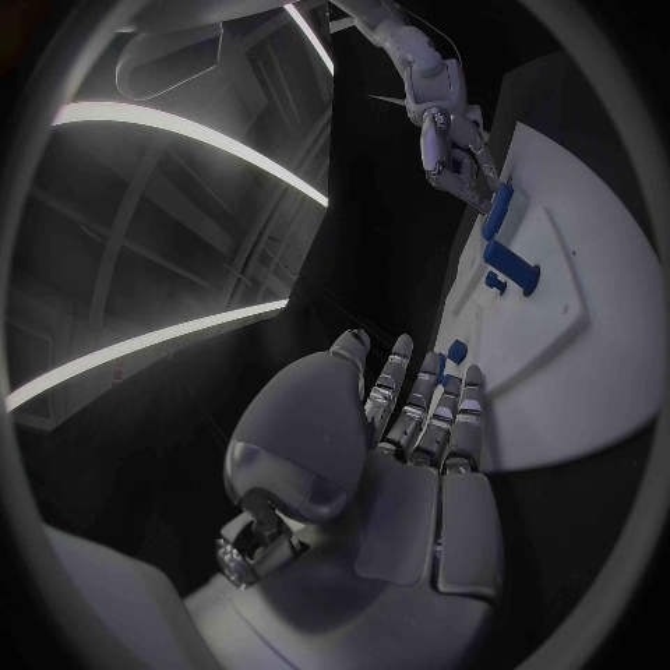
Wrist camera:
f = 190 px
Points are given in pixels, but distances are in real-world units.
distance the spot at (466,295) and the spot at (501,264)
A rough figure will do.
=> 16 centimetres
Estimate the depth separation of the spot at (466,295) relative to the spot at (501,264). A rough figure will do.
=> It's 14 centimetres deeper.
